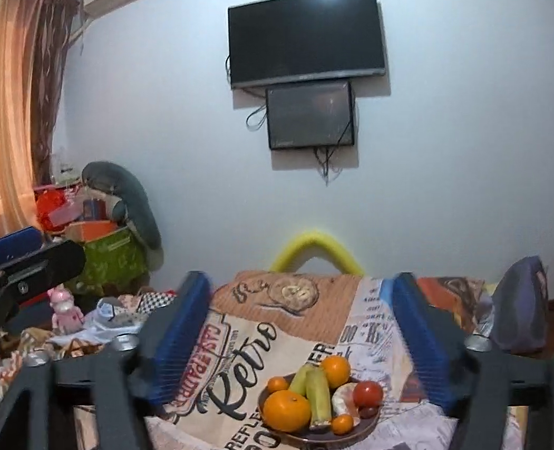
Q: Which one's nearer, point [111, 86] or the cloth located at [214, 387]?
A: cloth located at [214, 387]
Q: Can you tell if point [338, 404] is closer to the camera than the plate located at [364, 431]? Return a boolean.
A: False
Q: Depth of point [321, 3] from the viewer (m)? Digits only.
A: 1.23
